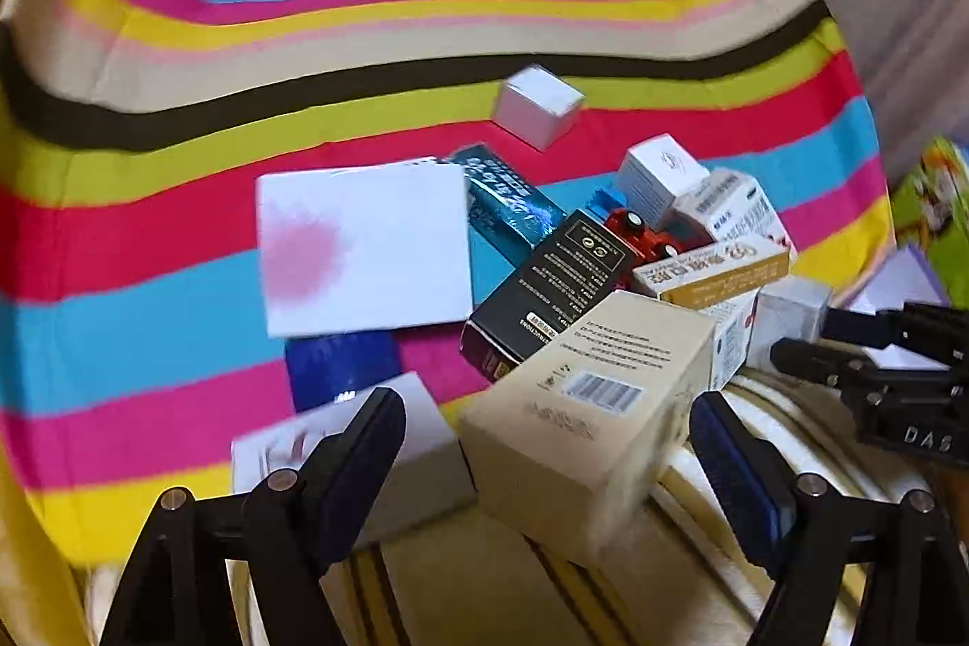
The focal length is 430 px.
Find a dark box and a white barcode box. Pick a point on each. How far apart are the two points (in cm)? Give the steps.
Dark box: pixel (581, 261), depth ≈ 19.1 cm
White barcode box: pixel (570, 440), depth ≈ 11.1 cm
Offset in the image plane ≈ 5.2 cm
Depth offset = 19.1 - 11.1 = 8.0 cm
Total distance = sqrt(offset in the image plane^2 + depth offset^2) = sqrt(5.2^2 + 8.0^2) = 9.5 cm
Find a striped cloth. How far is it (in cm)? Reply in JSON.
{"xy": [230, 32], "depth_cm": 26.6}
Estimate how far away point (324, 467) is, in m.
0.071
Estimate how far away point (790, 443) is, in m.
0.156
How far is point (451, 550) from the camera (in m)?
0.125
